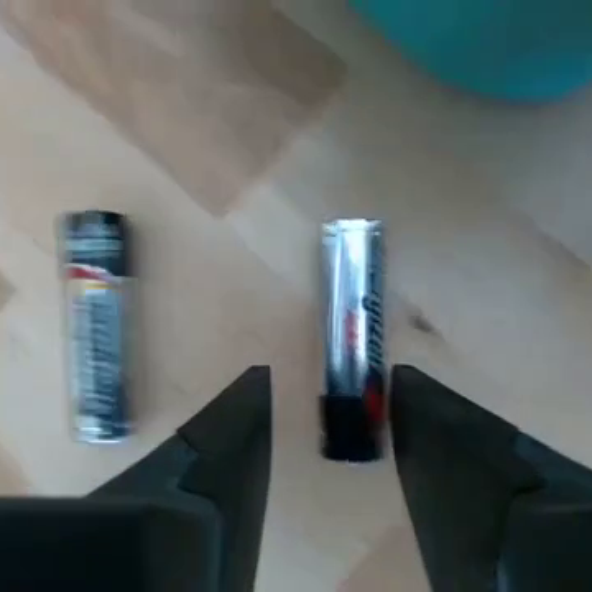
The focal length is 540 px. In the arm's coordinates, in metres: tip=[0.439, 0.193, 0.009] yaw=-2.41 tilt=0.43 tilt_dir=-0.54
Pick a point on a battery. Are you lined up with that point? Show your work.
Battery: at (352, 237)
Going straight down, the gripper lands at: (325, 389)
Offset right in the image ≈ 0.006 m
Offset up in the image ≈ 0.031 m
Image right, in the arm's axes = (cos(yaw), sin(yaw)) = (cos(-2.41), sin(-2.41)) = (-0.744, -0.668)
Image up, in the arm's axes = (-sin(yaw), cos(yaw)) = (0.668, -0.744)
Move = offset right · image right + offset up · image up = 0.006 · (-0.744, -0.668) + 0.031 · (0.668, -0.744) = (0.016, -0.027) m
New position = tip + move = (0.439, 0.193) + (0.016, -0.027) = (0.455, 0.166) m
Distance to move = √(0.016² + (-0.027)²) = 0.031 m
Lined up (within 0.02 m)? 0.031 ≥ 0.02, so no
